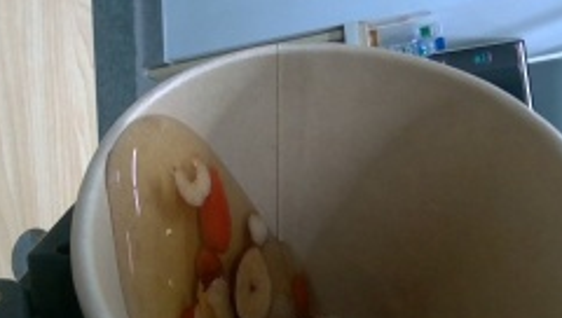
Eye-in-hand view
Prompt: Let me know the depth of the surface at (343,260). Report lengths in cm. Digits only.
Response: 13.3

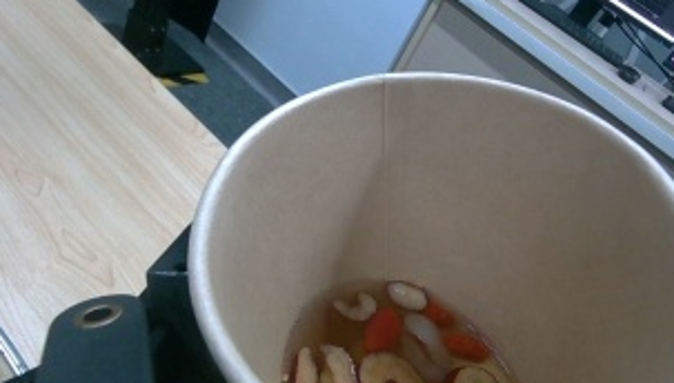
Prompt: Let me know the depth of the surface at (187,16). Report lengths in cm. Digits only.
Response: 158.8

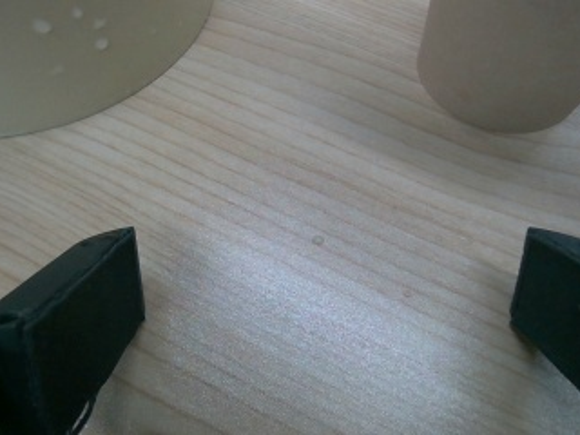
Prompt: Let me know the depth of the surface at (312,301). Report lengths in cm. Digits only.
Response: 10.1

